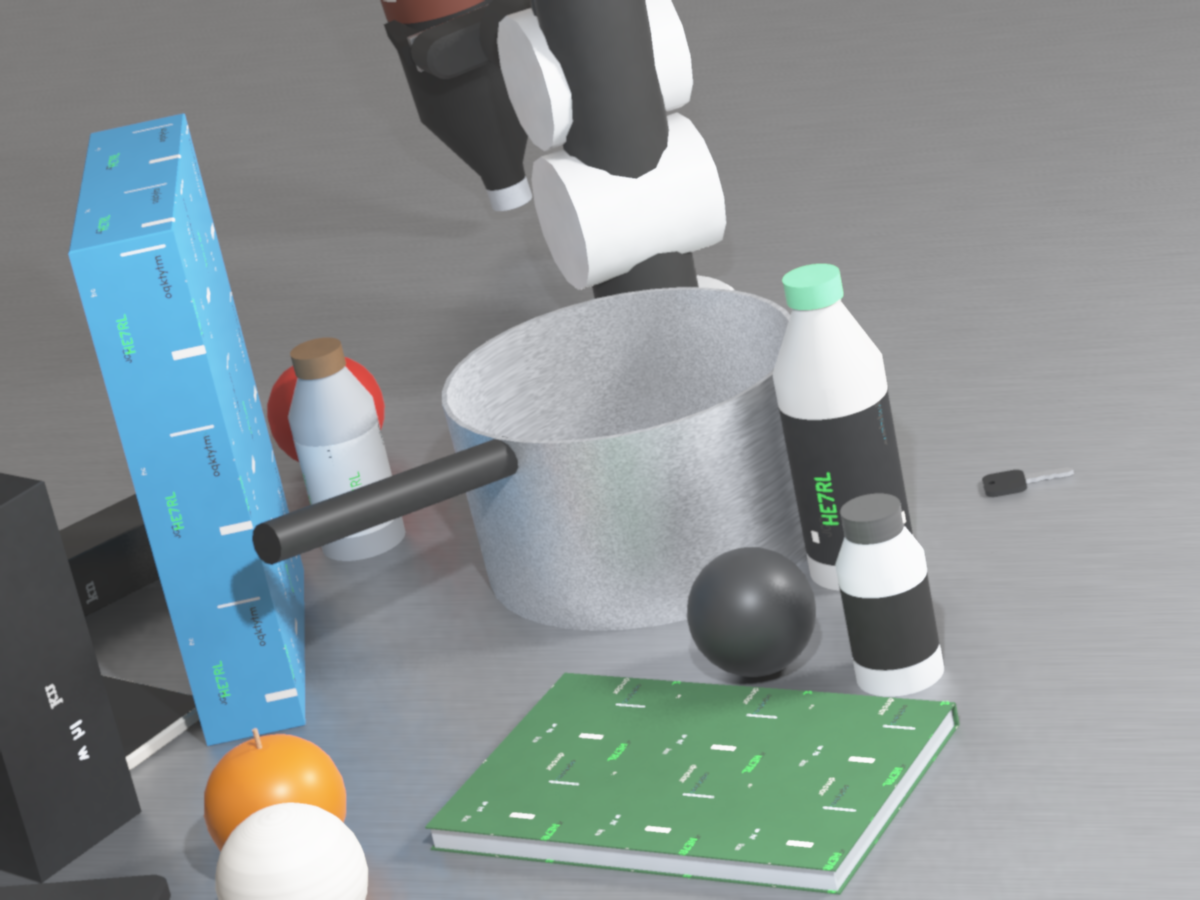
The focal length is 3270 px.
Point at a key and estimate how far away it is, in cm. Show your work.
Location: (1017, 480)
Opposite edges: (983, 486), (1073, 471)
Span in pixels = √((1073 - 983)² + (486 - 471)²) = 91 px
Physical span ≈ 5.1 cm
Depth = focal length · physical span / span in pixels = 3270 · 5.1 / 91 = 183.3 cm
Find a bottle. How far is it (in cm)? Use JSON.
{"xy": [338, 440], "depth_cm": 187.8}
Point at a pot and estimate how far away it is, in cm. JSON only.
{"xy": [605, 495], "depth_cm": 172.8}
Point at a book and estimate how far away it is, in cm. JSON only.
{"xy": [698, 781], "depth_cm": 157.8}
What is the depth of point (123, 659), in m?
1.85
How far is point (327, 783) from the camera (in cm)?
158.2
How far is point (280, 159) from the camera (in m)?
2.61
